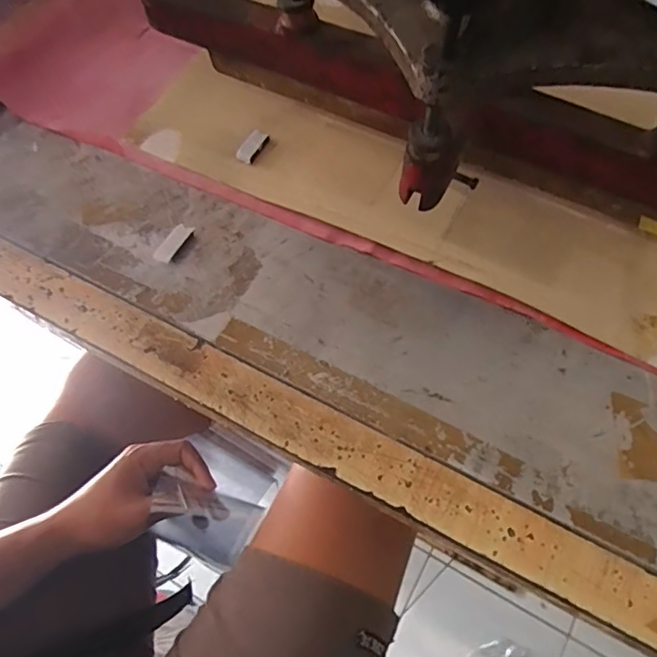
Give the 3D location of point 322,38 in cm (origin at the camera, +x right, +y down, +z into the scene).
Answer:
(-0.4, -18.9, 35.0)

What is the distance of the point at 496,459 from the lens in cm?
29.7

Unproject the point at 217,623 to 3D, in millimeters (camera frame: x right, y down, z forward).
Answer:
(-87, 233, 425)

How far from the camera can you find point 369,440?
31.0cm

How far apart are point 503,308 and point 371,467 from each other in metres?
0.132

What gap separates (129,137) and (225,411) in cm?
23.2

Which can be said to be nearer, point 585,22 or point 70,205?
point 585,22

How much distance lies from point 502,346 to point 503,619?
0.903 meters

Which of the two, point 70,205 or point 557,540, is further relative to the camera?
point 70,205

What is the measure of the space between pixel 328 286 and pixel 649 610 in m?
0.253

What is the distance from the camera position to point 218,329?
1.120 feet

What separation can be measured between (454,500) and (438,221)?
0.181 meters

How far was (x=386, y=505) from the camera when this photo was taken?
0.296m

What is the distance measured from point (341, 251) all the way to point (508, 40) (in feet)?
0.522

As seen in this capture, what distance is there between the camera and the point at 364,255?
1.191 ft

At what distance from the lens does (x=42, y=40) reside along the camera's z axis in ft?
1.425

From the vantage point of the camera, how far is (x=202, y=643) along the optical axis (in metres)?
0.423

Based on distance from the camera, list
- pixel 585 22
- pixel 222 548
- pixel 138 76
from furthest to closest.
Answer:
pixel 222 548 > pixel 138 76 > pixel 585 22

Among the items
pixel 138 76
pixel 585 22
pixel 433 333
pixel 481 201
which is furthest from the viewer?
pixel 138 76

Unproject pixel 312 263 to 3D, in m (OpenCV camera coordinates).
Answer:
(-0.010, -0.044, 0.361)

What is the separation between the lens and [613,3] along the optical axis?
248 mm

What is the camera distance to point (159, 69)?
456 mm
